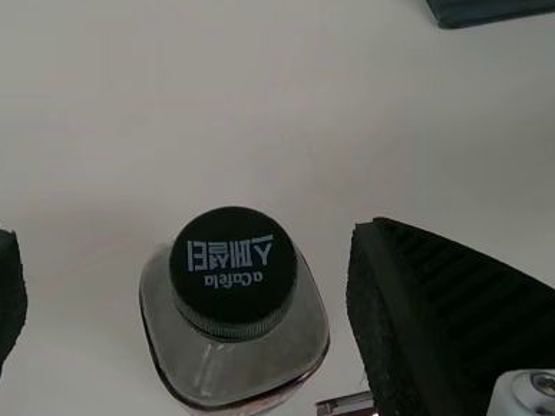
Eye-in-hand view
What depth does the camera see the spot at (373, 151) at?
38.2 cm
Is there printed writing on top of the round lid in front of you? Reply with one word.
Yes
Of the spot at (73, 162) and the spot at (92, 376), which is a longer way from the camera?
the spot at (73, 162)
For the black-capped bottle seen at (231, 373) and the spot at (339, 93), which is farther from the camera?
the spot at (339, 93)
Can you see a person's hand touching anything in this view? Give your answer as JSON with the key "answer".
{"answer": "no"}
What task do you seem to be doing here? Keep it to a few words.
Reaching to grasp a bottle
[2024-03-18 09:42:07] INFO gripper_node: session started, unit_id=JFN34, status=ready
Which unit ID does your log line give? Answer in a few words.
Unit ID JFN34
